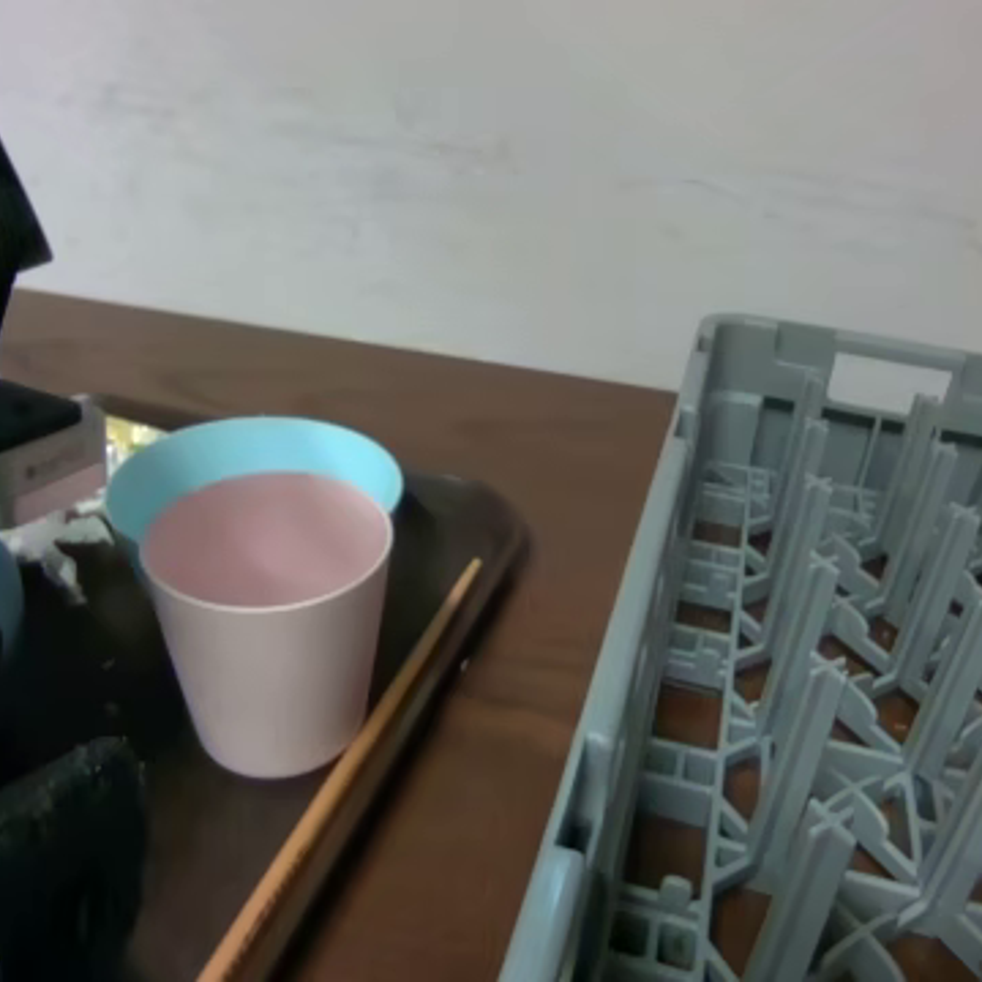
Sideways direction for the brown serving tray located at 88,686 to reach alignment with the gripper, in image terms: right.
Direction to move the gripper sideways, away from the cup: right.
